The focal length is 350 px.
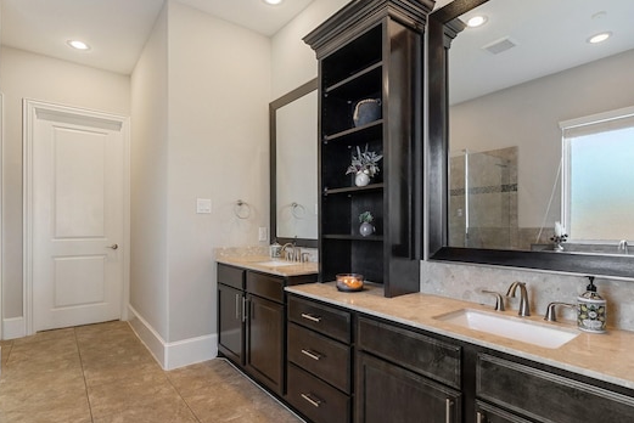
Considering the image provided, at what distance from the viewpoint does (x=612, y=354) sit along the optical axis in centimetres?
106

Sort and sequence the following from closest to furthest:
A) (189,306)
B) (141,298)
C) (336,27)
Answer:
(336,27), (189,306), (141,298)

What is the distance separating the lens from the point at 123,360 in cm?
303

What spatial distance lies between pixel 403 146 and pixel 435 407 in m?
1.30

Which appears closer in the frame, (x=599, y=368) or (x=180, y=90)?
(x=599, y=368)

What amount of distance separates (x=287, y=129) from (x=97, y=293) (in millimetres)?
3078

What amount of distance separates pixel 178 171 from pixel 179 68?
2.88ft

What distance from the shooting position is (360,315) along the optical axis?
164 cm

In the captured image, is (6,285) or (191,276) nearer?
(191,276)

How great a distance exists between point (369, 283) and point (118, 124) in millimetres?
3780

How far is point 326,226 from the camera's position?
7.88ft

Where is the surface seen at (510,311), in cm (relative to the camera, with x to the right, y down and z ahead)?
(90, 47, 161)

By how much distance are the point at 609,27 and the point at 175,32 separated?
295 cm

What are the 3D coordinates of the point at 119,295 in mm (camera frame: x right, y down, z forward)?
(-2442, 1057, 4312)

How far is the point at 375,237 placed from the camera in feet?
6.63

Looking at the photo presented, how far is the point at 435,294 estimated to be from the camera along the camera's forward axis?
1.95 meters

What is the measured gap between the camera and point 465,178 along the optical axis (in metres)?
1.91

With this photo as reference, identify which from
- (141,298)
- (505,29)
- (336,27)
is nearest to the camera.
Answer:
(505,29)

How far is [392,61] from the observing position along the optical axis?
1.95m

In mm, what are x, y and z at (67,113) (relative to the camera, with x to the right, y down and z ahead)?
(-2811, -1093, 4038)

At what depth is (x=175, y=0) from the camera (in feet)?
9.97

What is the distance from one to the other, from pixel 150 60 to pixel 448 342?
3675 mm

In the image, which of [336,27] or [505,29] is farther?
[336,27]
